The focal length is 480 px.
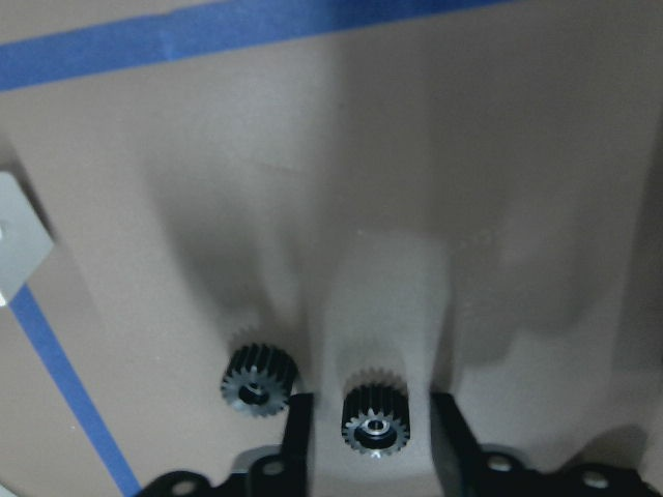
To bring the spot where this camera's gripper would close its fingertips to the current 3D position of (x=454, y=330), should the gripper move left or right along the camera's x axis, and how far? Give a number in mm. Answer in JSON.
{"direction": "right", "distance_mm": 23}

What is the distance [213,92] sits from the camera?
4.42 inches

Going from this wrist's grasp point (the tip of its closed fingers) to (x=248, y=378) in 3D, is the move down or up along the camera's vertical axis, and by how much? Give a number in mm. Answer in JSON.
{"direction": "up", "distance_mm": 19}

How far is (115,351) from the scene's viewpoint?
155mm

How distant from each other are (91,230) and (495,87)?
111mm

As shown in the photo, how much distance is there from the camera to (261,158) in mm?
119

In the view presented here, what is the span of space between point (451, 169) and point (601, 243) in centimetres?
4.4

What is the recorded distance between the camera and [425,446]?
0.165 metres

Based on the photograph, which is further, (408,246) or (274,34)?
(408,246)

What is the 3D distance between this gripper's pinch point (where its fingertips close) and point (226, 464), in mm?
60

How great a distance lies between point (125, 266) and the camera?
0.138m

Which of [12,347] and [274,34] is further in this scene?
[12,347]

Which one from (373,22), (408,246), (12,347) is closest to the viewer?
(373,22)

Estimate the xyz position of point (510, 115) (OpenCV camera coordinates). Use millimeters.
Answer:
(40, -31, 109)

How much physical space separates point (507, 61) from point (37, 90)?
10.9cm

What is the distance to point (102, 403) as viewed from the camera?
0.550ft

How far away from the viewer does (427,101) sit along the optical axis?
10.9 centimetres

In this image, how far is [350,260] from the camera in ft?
0.431

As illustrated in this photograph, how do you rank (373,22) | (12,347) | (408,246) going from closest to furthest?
(373,22)
(408,246)
(12,347)

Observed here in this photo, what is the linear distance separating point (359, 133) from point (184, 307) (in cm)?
7.4

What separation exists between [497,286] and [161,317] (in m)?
0.099

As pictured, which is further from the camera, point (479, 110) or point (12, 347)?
point (12, 347)

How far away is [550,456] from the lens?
0.162 metres

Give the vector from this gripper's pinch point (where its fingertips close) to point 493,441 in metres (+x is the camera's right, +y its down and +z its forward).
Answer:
(0.041, 0.007, 0.001)

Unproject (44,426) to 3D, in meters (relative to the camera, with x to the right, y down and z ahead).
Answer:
(-0.107, 0.065, 0.176)

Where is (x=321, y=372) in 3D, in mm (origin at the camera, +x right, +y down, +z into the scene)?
(-4, 39, 152)

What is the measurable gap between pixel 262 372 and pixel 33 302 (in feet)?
0.244
